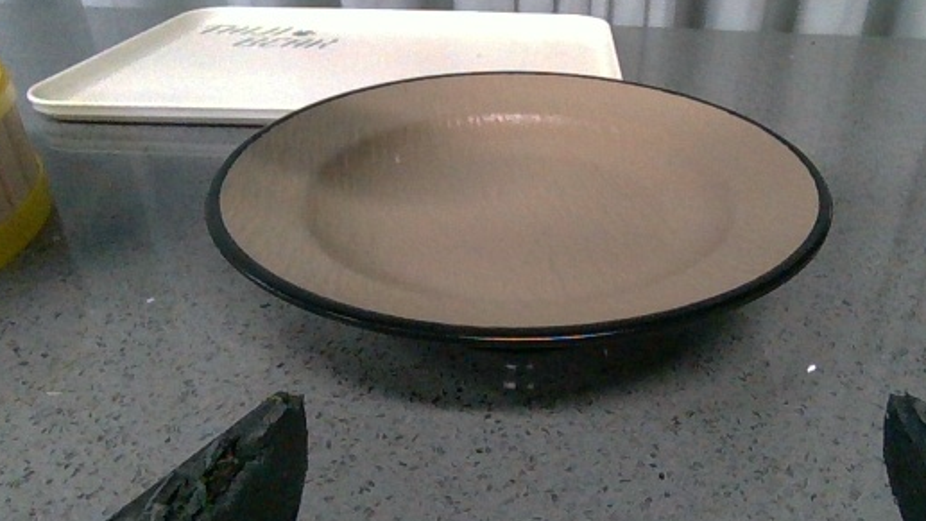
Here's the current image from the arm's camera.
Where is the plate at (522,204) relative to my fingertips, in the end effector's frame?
left by 0.8 cm, down by 6.3 cm and forward by 19.8 cm
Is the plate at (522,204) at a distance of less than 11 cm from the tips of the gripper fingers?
no
